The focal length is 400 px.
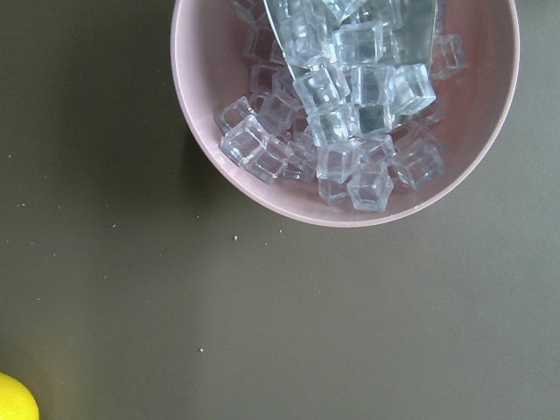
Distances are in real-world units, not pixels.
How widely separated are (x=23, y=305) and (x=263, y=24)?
29.6cm

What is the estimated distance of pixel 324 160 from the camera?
0.258m

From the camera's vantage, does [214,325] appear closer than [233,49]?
No

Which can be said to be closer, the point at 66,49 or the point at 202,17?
the point at 202,17

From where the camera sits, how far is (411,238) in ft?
1.120

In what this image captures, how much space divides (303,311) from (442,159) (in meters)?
0.168

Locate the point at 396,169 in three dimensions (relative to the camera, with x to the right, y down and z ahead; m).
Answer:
(0.075, -0.026, 0.263)

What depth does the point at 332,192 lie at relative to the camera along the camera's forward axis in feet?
0.894

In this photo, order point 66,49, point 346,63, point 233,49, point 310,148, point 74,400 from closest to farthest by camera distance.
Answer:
point 346,63
point 310,148
point 233,49
point 66,49
point 74,400

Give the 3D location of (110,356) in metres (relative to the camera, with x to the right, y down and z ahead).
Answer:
(-0.143, 0.124, 0.340)

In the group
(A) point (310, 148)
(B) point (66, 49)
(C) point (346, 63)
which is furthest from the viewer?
(B) point (66, 49)

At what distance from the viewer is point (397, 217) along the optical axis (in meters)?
0.240

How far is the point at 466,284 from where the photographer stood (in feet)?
1.136

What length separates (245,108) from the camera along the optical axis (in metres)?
0.277

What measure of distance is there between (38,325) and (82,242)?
0.080 meters

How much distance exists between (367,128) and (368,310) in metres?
0.165

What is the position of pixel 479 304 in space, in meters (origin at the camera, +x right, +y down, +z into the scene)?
(0.171, 0.083, 0.348)

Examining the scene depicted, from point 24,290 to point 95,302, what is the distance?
5.9cm

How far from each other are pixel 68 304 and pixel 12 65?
196 mm

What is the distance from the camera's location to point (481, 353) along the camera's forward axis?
13.87 inches

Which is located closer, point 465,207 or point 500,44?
point 500,44

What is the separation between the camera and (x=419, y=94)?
236 millimetres

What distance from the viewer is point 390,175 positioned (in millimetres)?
263
